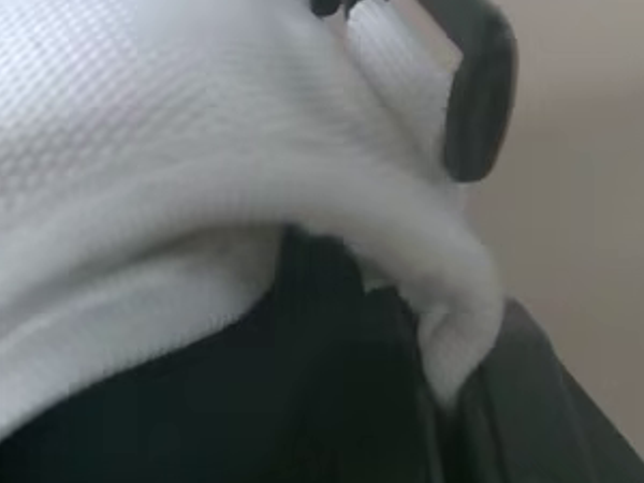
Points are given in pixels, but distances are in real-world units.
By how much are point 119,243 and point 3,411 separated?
0.01m

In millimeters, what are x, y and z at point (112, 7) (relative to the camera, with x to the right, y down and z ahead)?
(-20, -22, 83)

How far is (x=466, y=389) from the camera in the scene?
0.223 feet

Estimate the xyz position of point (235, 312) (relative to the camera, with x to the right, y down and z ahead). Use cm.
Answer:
(-0.7, 0.6, 7.2)

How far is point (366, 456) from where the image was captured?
62mm

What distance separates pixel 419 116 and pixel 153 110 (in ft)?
0.08

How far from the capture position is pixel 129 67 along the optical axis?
74mm

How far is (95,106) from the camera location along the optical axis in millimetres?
71

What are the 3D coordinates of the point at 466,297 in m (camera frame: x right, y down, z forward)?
(0.012, 0.005, 0.073)

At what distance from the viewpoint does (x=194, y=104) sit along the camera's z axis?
7.3 centimetres

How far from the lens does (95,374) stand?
6.5 cm

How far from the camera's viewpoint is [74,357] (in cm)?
6.5

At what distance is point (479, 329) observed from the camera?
0.234 feet

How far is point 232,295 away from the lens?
0.236ft
